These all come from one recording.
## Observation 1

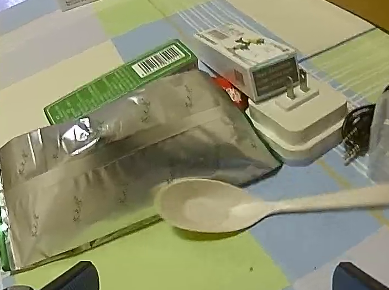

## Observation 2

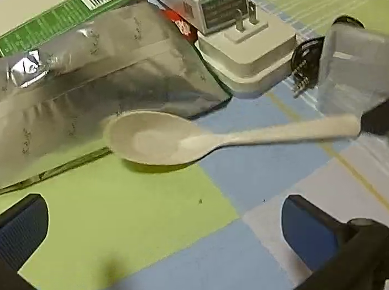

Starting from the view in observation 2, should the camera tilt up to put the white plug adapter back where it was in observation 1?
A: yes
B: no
A: yes
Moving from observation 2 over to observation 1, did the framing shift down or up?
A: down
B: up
B: up
